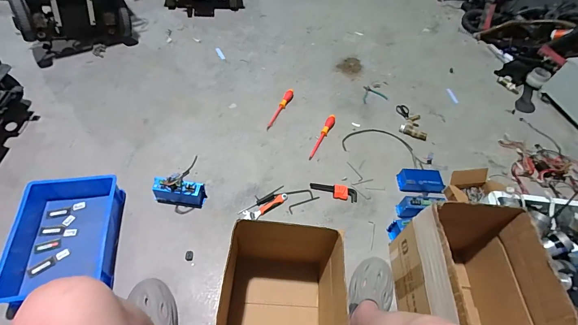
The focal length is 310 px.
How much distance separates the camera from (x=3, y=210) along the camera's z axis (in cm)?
92.4

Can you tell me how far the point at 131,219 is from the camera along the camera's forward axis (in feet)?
3.154

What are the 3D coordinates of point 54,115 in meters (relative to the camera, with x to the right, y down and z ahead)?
(-0.908, -0.182, 1.200)

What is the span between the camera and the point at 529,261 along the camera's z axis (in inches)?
29.74

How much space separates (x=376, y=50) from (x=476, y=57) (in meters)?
0.520

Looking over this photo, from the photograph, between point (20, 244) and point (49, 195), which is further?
point (49, 195)

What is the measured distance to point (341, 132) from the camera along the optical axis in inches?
50.38

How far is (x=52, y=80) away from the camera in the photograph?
128.7 centimetres

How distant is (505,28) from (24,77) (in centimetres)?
229.5

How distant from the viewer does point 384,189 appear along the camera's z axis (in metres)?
1.137

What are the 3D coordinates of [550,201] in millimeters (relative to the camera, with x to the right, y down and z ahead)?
(781, 116, 924)

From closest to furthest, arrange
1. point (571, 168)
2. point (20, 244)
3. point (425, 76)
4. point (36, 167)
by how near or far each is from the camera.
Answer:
point (20, 244) < point (36, 167) < point (571, 168) < point (425, 76)

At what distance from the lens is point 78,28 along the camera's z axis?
140.1cm

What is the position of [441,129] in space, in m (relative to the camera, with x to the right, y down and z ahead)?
(0.653, -0.142, 1.327)

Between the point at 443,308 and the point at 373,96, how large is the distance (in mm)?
967

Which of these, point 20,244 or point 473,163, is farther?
point 473,163

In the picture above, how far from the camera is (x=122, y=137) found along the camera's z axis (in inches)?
46.11

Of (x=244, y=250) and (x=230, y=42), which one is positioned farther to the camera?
(x=230, y=42)

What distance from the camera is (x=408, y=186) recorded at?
113.4 centimetres

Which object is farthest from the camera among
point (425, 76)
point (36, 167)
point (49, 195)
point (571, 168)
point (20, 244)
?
point (425, 76)

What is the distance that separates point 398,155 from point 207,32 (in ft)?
3.737

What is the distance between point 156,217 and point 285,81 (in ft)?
2.706

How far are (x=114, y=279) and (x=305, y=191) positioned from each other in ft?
2.095
